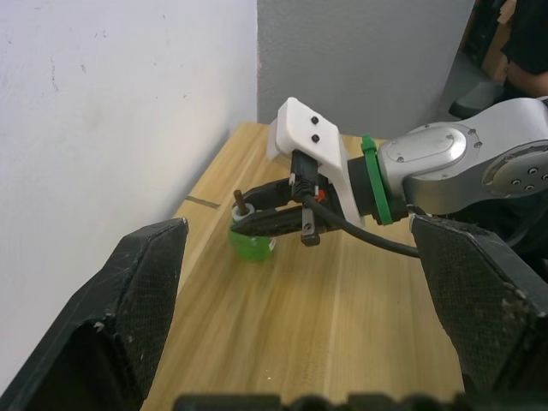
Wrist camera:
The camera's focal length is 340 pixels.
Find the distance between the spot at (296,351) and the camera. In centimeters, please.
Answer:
I'd say 24.9 centimeters.
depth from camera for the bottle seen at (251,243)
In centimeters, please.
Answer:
Estimated at 30.6 centimeters.
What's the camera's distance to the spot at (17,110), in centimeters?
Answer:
Somewhere near 19.3 centimeters.
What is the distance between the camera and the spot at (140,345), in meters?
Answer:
0.068 meters.
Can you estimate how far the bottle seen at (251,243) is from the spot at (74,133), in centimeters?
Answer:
About 16.5 centimeters apart.
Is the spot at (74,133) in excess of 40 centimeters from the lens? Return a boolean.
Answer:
False
